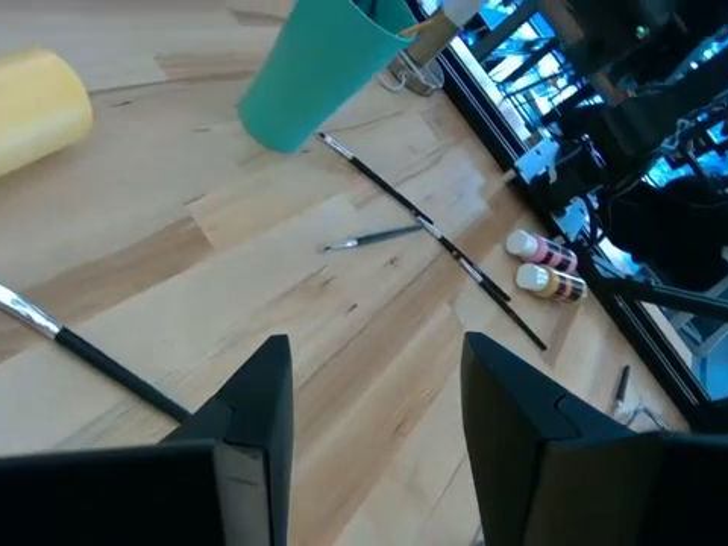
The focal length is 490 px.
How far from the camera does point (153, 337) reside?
255 mm

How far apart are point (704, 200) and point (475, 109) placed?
5.632 ft

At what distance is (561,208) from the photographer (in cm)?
65.9

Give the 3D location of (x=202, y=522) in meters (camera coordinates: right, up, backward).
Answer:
(-0.013, -0.019, -0.037)

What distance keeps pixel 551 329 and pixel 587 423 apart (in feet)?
1.69

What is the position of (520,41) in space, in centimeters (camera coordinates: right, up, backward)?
(81.3, 120.6, -262.5)

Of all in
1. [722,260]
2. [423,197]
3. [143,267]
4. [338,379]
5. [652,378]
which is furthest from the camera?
[722,260]

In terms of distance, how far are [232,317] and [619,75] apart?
36.0 centimetres

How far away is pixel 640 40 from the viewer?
1.193 ft

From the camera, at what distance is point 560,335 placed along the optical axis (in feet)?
1.83

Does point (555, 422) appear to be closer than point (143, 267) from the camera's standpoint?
Yes

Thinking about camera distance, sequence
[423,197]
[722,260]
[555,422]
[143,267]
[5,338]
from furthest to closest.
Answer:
[722,260] > [423,197] > [143,267] > [5,338] > [555,422]

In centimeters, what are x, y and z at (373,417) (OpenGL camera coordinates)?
(0.6, -9.7, -33.0)

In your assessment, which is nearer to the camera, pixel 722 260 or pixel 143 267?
pixel 143 267

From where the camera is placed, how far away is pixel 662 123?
566 mm

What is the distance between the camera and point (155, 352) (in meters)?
0.25

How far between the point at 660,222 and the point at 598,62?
193.0cm

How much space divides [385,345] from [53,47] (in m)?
0.30

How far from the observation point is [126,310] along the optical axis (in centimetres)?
25.2

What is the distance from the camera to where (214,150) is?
0.35 m

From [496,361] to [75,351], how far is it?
212mm

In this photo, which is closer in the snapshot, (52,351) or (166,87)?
(52,351)

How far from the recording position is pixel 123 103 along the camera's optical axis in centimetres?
31.2
